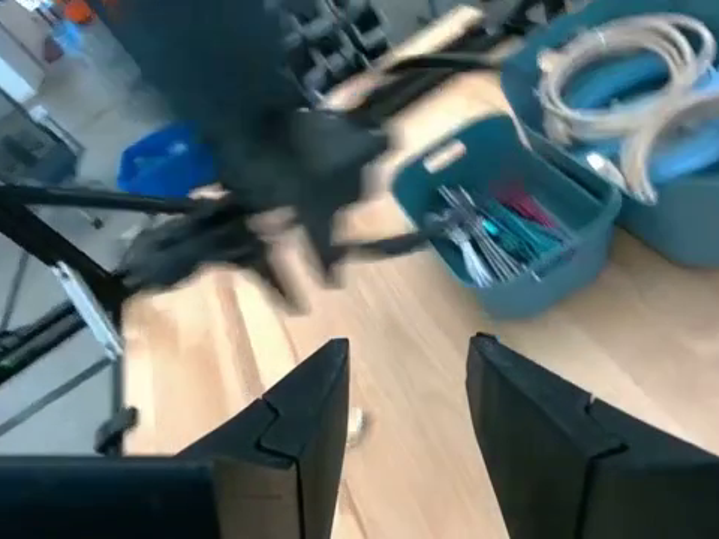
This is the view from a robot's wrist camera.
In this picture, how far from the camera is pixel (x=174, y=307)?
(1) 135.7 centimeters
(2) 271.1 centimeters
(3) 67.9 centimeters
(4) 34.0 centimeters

(3)

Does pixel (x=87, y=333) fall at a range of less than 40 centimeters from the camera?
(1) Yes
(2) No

(2)

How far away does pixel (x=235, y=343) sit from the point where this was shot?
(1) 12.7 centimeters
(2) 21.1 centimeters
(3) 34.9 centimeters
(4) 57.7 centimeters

(4)

